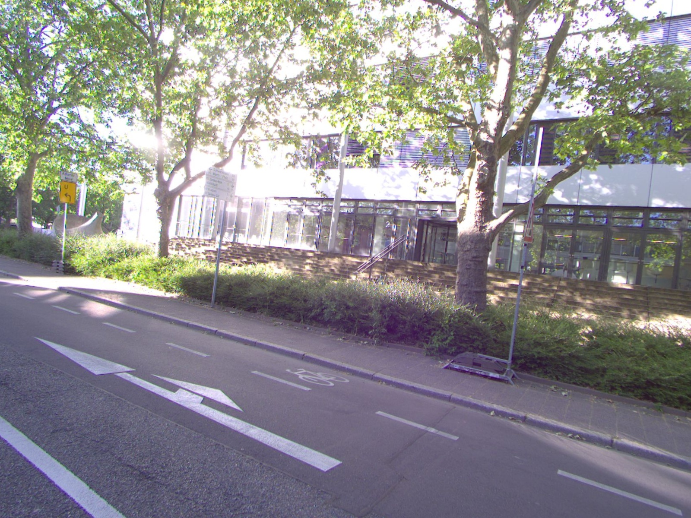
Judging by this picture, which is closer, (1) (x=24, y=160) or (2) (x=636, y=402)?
(2) (x=636, y=402)

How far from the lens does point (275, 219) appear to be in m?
28.3

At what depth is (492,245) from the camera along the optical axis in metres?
8.73

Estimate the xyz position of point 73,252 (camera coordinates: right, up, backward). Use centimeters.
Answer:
(-999, 22, -1553)

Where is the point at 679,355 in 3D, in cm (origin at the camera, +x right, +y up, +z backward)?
(558, -155, -715)

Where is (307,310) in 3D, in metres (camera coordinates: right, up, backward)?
(-0.89, -1.17, -10.01)

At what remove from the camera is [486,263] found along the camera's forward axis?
868cm

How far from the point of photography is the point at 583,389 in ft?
22.7

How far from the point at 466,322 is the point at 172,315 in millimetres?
6492

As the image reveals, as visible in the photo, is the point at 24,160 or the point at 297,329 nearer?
the point at 297,329

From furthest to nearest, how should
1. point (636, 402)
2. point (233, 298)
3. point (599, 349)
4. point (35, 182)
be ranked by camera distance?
point (35, 182)
point (233, 298)
point (599, 349)
point (636, 402)

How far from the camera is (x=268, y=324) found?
390 inches

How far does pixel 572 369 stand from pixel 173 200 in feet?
41.7

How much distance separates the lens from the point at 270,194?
27.8 metres

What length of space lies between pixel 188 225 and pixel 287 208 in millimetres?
9524

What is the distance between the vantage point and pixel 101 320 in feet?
27.3

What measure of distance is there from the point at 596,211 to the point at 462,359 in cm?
1892

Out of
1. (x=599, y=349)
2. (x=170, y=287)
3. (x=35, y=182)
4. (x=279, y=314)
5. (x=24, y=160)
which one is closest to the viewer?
(x=599, y=349)

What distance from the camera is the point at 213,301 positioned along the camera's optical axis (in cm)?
1123

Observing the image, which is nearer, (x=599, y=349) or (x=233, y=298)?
(x=599, y=349)

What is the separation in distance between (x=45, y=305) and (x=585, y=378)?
10696 millimetres

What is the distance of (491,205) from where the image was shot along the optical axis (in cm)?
878

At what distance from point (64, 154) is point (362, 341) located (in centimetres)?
1861
